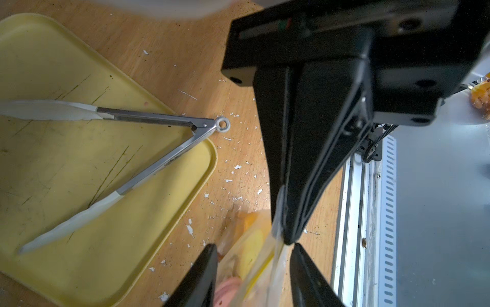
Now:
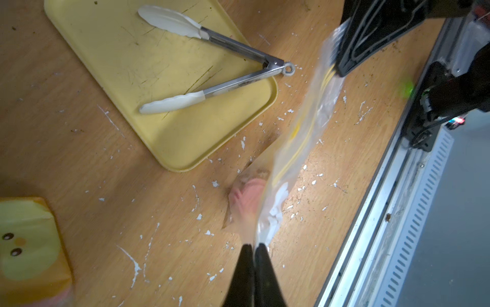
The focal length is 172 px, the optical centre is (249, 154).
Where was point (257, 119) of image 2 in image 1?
[201, 191]
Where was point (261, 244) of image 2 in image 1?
moved
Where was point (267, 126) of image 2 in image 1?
[215, 194]
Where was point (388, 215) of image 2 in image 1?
[363, 240]
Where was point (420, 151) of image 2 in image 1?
[373, 162]
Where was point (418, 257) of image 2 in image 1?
[401, 271]
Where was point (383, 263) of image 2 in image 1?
[372, 296]
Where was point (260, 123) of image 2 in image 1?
[206, 195]
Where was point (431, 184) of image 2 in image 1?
[390, 190]
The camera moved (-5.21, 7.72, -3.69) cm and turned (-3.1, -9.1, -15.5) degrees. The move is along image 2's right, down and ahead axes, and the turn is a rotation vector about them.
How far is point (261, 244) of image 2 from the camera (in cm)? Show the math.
Same point in image 1: it moved, so can't triangulate
Depth ≈ 9.0 cm
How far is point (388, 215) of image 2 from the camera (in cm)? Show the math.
Same point in image 1: (363, 240)
Lens distortion: small, but non-square pixels can throw off triangulation
Depth ≈ 31.9 cm
